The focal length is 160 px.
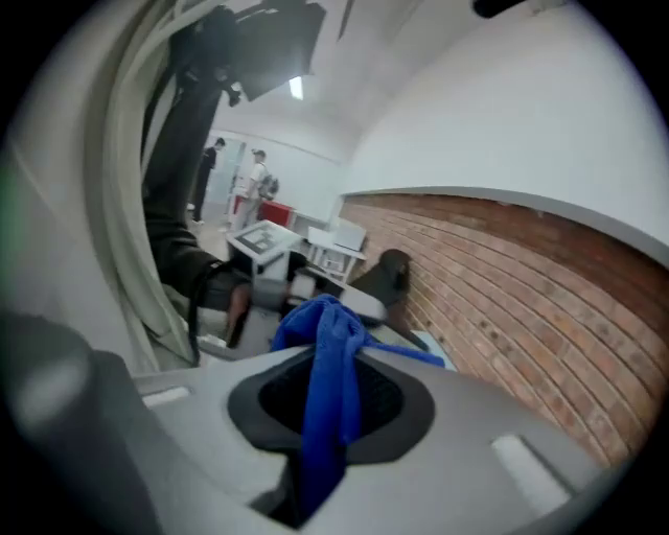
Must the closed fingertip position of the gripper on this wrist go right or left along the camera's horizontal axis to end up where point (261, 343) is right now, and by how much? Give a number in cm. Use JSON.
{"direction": "left", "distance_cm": 5.3}

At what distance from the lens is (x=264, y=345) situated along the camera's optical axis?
0.115 meters

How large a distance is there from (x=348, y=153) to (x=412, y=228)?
10.680 feet

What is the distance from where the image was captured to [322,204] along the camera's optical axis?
355.4cm

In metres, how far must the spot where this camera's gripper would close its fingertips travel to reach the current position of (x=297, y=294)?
0.060

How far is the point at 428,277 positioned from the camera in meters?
0.800

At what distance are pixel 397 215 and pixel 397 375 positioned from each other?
1.371 meters

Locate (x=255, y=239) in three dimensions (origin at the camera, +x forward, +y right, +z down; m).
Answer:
(0.163, -0.088, -0.031)

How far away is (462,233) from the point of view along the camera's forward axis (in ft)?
2.095

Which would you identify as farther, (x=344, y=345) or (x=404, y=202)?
(x=404, y=202)

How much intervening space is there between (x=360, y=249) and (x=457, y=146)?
1.345 m

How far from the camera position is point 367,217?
1.890 meters

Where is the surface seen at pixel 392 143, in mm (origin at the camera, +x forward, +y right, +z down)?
(1321, 585, -1271)

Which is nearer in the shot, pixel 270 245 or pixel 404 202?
pixel 270 245

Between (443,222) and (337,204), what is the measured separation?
10.051 feet

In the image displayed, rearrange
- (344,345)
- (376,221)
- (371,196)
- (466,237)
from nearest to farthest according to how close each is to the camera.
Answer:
1. (344,345)
2. (466,237)
3. (376,221)
4. (371,196)

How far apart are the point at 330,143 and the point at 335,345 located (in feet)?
13.823

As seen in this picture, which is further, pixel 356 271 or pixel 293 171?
pixel 293 171

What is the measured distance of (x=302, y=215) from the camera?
3.506 metres

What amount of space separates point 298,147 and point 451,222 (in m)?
3.783

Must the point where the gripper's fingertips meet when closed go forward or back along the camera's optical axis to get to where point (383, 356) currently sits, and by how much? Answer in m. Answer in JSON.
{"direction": "back", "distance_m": 0.022}

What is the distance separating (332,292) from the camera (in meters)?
0.159

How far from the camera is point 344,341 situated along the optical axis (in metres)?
0.094

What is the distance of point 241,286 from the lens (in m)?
0.150

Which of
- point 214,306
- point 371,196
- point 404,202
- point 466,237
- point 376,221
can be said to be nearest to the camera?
point 214,306

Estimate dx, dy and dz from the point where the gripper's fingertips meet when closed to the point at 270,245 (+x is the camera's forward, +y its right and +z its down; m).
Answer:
(0.053, -0.062, -0.078)

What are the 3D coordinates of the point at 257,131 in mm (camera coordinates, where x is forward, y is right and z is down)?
(2862, -1849, -3278)
